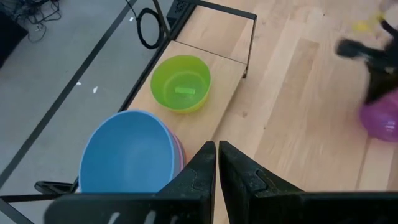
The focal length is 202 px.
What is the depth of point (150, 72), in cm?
50.1
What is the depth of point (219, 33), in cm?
54.1
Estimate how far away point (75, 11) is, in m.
1.93
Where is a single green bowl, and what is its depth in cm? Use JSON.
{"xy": [181, 82], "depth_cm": 44.1}
